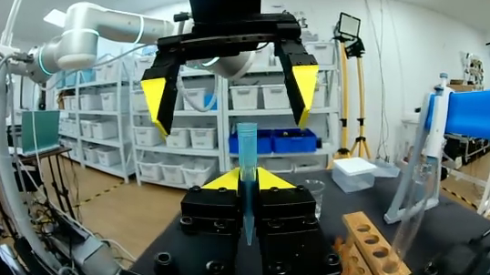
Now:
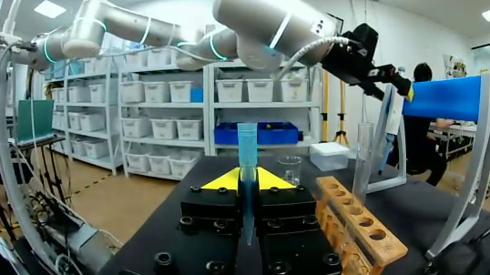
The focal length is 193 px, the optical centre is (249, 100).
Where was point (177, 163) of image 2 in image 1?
[190, 172]
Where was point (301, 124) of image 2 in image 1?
[320, 130]
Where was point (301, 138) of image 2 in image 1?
[319, 146]
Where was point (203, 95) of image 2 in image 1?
[217, 102]
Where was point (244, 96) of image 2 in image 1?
[259, 102]
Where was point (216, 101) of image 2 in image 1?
[230, 108]
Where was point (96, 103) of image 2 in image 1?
[107, 111]
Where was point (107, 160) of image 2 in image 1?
[120, 168]
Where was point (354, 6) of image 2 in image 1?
[370, 5]
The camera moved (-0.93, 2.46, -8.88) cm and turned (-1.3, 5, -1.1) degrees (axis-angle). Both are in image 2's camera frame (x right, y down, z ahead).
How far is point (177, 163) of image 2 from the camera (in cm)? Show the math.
Match in image 1: (190, 172)
Lens distortion: too large to triangulate
Estimated depth: about 191.3 cm
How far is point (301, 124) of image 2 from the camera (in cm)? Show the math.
Match in image 1: (320, 130)
Lens distortion: small
Corrected for the turn = (320, 130) rotated by (1.3, -5, 1.1) degrees = (301, 126)
Disparity in y = 126 - 124 = 2 px, too small to triangulate
Estimated depth: about 242.6 cm
